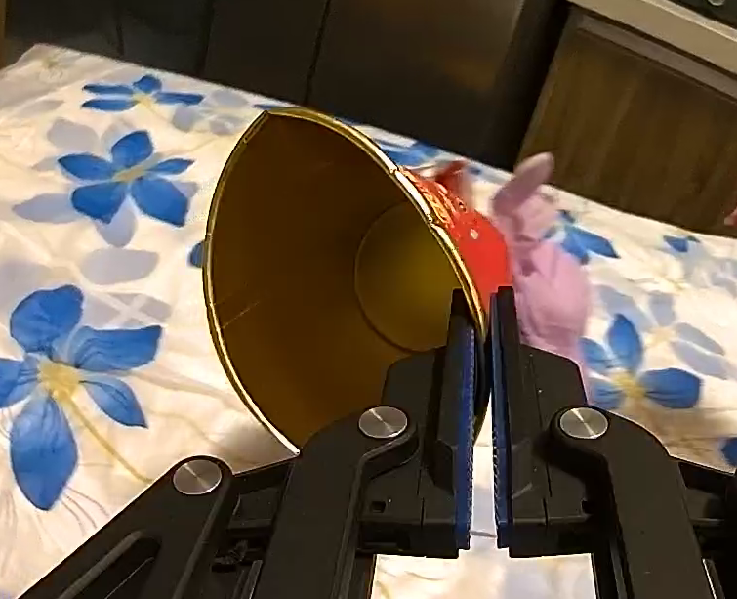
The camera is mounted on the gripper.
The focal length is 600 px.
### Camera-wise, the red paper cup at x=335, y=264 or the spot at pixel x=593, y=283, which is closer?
red paper cup at x=335, y=264

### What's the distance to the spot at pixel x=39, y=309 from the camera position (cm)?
25.3

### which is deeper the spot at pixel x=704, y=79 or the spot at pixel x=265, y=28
spot at pixel x=265, y=28

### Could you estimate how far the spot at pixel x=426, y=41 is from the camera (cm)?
88.6

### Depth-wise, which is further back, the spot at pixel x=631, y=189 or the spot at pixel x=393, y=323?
spot at pixel x=631, y=189

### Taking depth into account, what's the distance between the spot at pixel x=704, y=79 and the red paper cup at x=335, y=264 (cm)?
85.0

